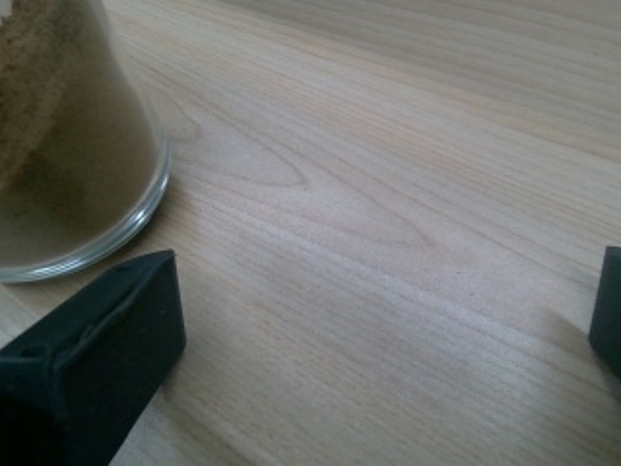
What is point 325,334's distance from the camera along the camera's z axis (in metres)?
0.119

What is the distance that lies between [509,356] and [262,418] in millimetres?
68

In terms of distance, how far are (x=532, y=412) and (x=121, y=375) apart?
9.5cm

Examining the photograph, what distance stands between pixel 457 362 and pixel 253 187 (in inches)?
3.48

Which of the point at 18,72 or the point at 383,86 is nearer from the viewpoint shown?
the point at 18,72

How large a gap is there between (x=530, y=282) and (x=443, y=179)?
46mm

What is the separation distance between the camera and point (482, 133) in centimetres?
15.8

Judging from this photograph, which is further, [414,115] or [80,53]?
[414,115]

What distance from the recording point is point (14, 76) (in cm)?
9.7

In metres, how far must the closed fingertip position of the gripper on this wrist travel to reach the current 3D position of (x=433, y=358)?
0.032

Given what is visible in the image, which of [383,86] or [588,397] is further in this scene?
[383,86]

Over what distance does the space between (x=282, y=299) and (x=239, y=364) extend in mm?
22

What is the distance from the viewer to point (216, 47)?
20.0 cm

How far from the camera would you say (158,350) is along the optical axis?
3.31 inches

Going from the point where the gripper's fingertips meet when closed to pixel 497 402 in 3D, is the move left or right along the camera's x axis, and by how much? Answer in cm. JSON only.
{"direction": "right", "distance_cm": 3.0}

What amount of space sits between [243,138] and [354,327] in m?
0.087

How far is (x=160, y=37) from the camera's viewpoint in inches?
8.16

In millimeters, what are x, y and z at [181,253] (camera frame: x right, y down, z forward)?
(-41, 7, 139)

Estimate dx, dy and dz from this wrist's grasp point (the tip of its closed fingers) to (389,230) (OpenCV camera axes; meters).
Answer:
(0.008, -0.007, 0.026)

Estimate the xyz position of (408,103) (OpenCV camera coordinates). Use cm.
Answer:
(4.0, -5.3, 17.0)

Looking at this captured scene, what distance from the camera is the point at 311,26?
205 mm

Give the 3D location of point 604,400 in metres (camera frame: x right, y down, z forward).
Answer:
(0.076, 0.043, 0.102)

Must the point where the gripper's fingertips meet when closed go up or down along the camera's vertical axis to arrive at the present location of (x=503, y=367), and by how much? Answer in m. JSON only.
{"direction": "down", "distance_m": 0.030}

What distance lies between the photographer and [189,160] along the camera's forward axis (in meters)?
0.162

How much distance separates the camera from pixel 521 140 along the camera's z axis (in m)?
0.154
